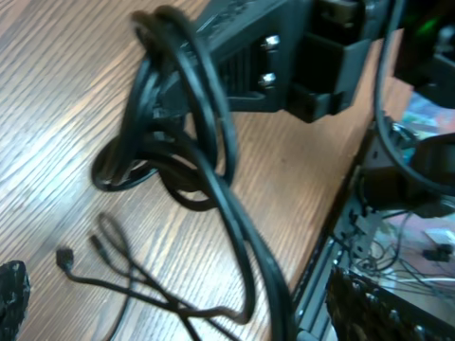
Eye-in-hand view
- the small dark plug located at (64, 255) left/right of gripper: left
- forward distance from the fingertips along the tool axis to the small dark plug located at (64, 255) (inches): 6.9
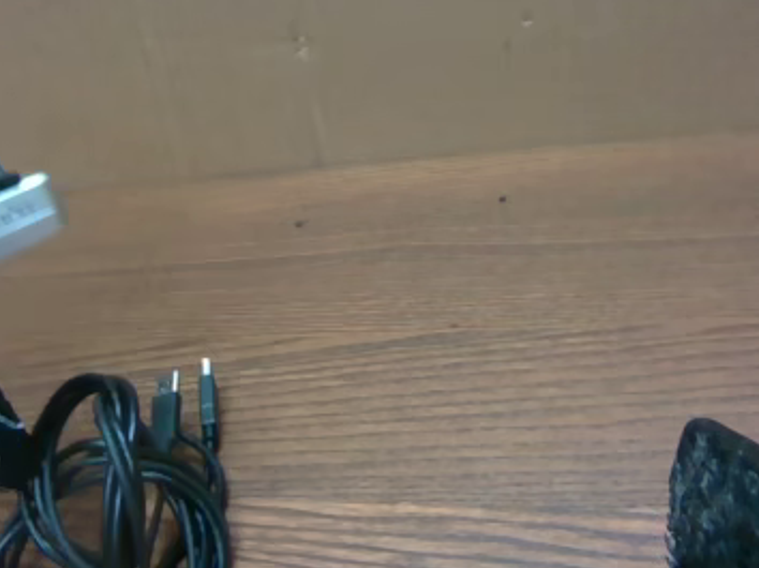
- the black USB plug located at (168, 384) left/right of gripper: left
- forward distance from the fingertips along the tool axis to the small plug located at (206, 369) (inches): 9.5
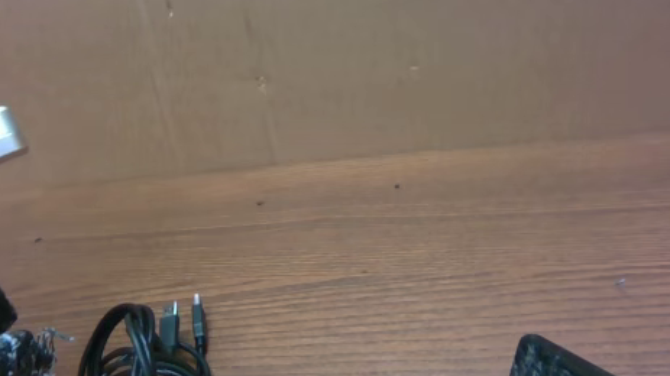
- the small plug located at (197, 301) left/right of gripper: left
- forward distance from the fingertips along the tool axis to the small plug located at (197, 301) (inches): 9.4
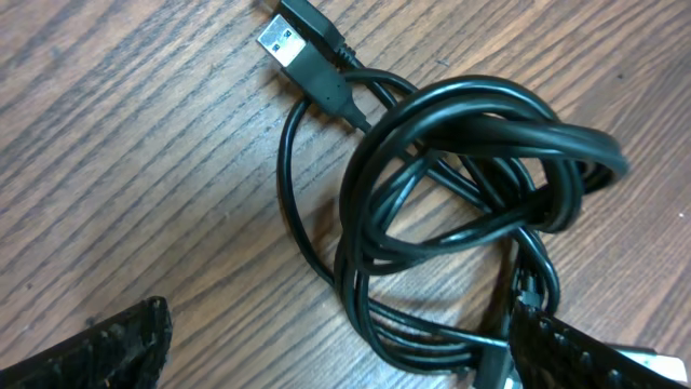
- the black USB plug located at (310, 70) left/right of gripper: left
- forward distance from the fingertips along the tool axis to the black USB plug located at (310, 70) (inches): 2.4
